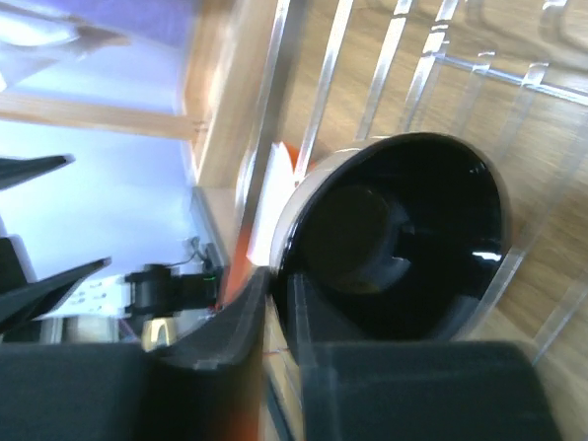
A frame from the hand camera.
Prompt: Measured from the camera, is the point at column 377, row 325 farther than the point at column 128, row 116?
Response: no

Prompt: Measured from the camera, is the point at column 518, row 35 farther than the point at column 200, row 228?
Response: no

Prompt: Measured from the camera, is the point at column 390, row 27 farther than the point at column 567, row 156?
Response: yes

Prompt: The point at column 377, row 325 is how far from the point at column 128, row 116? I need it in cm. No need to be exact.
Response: approximately 60 cm

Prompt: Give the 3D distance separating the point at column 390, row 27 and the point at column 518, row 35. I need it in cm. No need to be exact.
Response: approximately 11 cm

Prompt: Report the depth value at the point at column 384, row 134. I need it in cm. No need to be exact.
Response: approximately 29 cm

